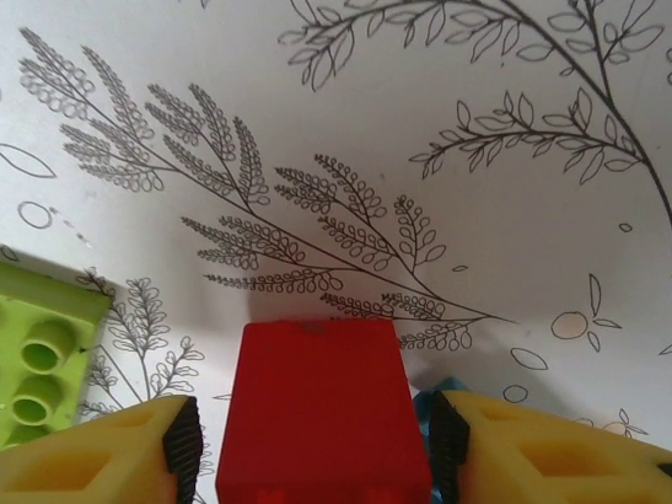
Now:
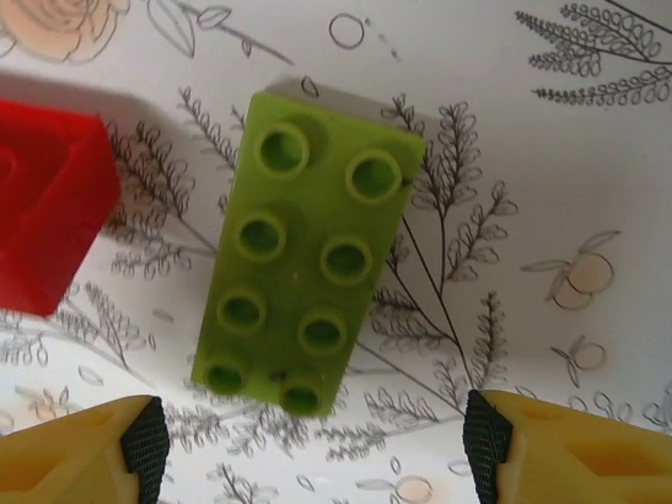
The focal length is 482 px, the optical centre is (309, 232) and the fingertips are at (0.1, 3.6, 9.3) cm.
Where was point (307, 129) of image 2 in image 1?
out of view
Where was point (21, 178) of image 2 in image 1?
out of view
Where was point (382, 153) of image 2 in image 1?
[46, 337]
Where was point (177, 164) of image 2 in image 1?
out of view
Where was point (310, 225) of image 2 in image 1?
out of view
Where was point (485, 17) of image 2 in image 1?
[156, 218]
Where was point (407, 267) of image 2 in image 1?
[117, 389]
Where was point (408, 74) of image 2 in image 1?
[95, 252]
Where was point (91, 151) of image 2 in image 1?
out of view
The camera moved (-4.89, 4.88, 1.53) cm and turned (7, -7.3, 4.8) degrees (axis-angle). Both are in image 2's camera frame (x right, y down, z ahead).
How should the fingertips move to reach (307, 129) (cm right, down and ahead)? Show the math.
Match in image 1: out of view, so can't triangulate
Depth ≈ 8.3 cm
Right of the camera = (x − centre x) × depth ÷ focal length = (307 − 309) × 8.3 ÷ 482 = 0.0 cm
Down from the camera = (y − centre y) × depth ÷ focal length = (129 − 232) × 8.3 ÷ 482 = -1.8 cm
From the fingertips = (right, down, depth) − fingertips = (0.0, -1.8, 8.3) − (0.1, 3.6, 9.3) = (-0.1, -5.4, -1.0) cm
Between the fingers? no
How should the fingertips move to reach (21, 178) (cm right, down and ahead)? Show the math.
Match in image 1: out of view, so can't triangulate
Depth ≈ 7.6 cm
Right of the camera = (x − centre x) × depth ÷ focal length = (21 − 309) × 7.6 ÷ 482 = -4.5 cm
Down from the camera = (y − centre y) × depth ÷ focal length = (178 − 232) × 7.6 ÷ 482 = -0.9 cm
From the fingertips = (right, down, depth) − fingertips = (-4.5, -0.9, 7.6) − (0.1, 3.6, 9.3) = (-4.6, -4.5, -1.7) cm
Between the fingers? no
